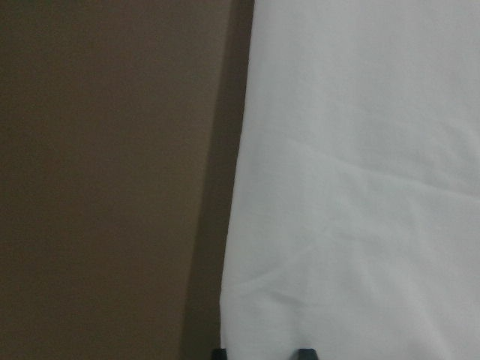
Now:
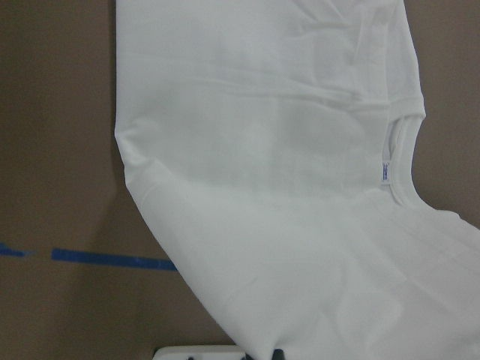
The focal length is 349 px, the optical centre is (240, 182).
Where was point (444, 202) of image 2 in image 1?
out of view
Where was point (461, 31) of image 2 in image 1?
out of view
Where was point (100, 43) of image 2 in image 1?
out of view
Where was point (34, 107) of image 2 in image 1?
out of view
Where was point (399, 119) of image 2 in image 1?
out of view
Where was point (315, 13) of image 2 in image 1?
out of view
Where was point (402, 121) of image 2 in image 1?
out of view
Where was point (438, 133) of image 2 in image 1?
out of view
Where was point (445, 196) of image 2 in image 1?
out of view
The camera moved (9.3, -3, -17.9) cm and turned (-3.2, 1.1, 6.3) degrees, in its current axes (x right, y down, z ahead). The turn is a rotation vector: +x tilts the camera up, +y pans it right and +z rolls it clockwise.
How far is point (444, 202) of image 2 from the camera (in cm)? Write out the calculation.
Same point in image 1: out of view, so can't triangulate
Depth by eye ~ 45.9 cm
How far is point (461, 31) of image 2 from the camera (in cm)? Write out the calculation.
Same point in image 1: out of view, so can't triangulate
Depth by eye ~ 46.0 cm
